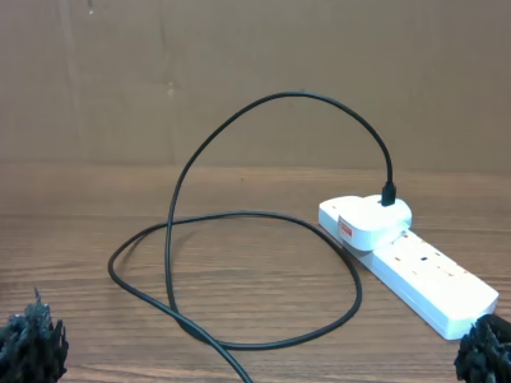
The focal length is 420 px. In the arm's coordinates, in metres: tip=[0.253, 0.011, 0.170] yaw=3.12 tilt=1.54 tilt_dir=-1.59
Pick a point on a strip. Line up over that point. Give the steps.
Strip: at (417, 261)
Going straight down, the gripper lands: below the picture
Gap right in the picture ≈ 0.131 m
Gap up in the picture ≈ 0.235 m
Picture right, in the arm's axes = (cos(yaw), sin(yaw)) = (cos(3.12), sin(3.12)) = (-1.000, 0.022)
Picture up, in the arm's axes = (-sin(yaw), cos(yaw)) = (-0.022, -1.000)
Move = gap right · picture right + gap up · picture up = 0.131 · (-1.000, 0.022) + 0.235 · (-0.022, -1.000) = (-0.136, -0.232) m
Goal = tip + move = (0.253, 0.011) + (-0.136, -0.232) = (0.117, -0.221) m
Length of the move = √((-0.136)² + (-0.232)²) = 0.269 m
Lined up before the move (within 0.02 m)? 0.269 ≥ 0.02, so no
